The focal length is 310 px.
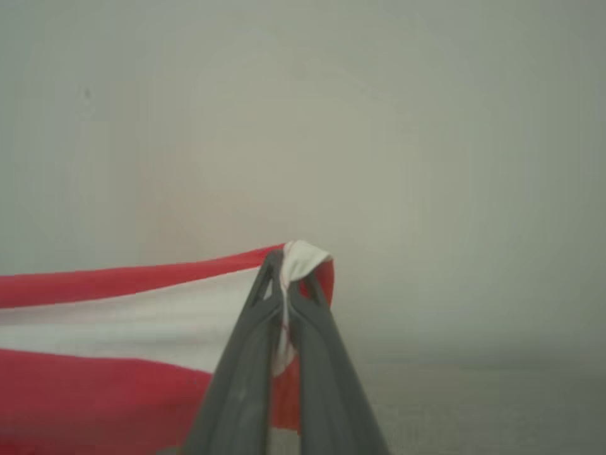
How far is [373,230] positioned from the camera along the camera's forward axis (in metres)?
0.350

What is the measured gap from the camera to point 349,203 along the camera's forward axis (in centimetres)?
33.9

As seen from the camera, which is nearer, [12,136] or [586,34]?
[586,34]

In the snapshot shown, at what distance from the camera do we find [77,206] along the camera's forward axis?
1.215 feet

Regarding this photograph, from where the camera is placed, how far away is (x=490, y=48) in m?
0.271

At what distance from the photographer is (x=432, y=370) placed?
0.261 metres

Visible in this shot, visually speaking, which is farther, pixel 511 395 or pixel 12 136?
pixel 12 136

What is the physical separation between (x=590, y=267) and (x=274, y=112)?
0.383m

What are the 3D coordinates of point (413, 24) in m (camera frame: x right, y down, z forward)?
(0.096, -0.177, 0.267)

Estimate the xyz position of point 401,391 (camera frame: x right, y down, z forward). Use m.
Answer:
(0.076, 0.126, 0.239)

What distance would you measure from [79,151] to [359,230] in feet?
1.080

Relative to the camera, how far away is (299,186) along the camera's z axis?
1.106 ft

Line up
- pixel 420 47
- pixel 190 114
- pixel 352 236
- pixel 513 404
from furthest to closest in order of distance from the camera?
pixel 352 236 > pixel 190 114 > pixel 420 47 > pixel 513 404

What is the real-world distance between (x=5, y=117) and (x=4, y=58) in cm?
6.4

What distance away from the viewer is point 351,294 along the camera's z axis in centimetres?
39.3

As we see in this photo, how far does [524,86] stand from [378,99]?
131 mm

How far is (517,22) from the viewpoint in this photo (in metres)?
0.268

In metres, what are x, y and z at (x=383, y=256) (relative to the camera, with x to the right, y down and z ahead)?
(0.093, 0.033, 0.362)

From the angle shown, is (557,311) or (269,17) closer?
(269,17)

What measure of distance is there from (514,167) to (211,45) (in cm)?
31.7

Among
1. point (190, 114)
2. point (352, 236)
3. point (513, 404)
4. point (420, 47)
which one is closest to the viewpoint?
point (513, 404)

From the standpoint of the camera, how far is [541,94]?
0.281 m

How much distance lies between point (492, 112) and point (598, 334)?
323mm
